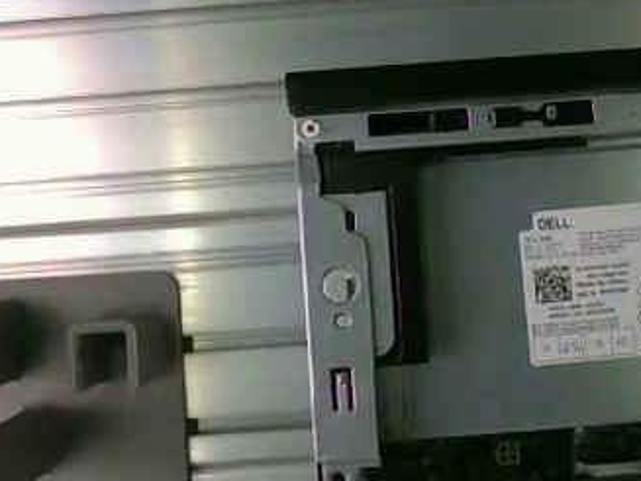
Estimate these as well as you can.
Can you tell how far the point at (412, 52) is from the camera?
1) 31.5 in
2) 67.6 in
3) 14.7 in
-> 3
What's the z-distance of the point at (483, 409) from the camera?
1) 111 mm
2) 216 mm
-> 2
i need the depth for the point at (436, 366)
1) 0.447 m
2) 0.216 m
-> 2
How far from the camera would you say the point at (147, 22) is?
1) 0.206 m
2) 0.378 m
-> 2
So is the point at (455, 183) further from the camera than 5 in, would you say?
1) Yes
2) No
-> 1
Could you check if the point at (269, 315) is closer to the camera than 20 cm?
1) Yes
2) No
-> 2
